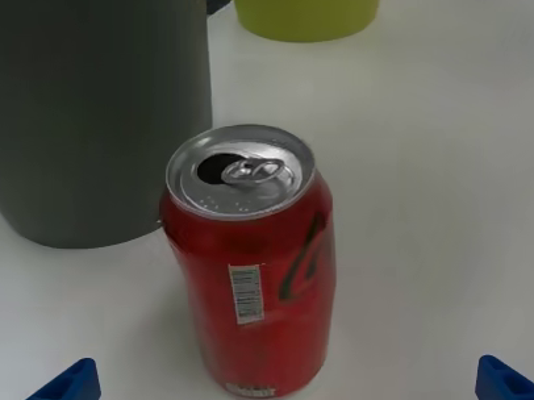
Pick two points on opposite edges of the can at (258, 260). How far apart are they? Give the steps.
Real span: about 6.0 cm
Endpoints: (181, 266), (334, 256)
Span in the image = sqrt((334 - 181)^2 + (266 - 256)^2) = 153 px
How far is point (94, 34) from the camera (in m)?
0.240
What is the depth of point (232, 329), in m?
0.206
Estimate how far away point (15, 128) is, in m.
0.260
